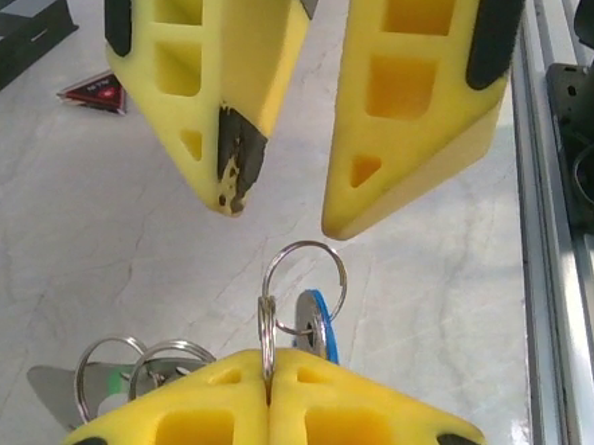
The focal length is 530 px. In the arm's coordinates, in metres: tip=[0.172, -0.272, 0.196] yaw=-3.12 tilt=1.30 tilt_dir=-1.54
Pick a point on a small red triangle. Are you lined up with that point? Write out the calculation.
Small red triangle: at (101, 92)
Where the gripper would land, going straight down: below the picture
Offset right in the picture ≈ -0.146 m
Offset up in the picture ≈ 0.351 m
Picture right, in the arm's axes = (cos(yaw), sin(yaw)) = (cos(-3.12), sin(-3.12)) = (-1.000, -0.022)
Picture up, in the arm's axes = (-sin(yaw), cos(yaw)) = (0.022, -1.000)
Move = offset right × picture right + offset up × picture up = -0.146 × (-1.000, -0.022) + 0.351 × (0.022, -1.000) = (0.154, -0.348) m
New position = tip + move = (0.172, -0.272) + (0.154, -0.348) = (0.326, -0.620) m
Length of the move = √(0.154² + (-0.348)²) = 0.381 m
Lined up (within 0.02 m)? 0.381 ≥ 0.02, so no
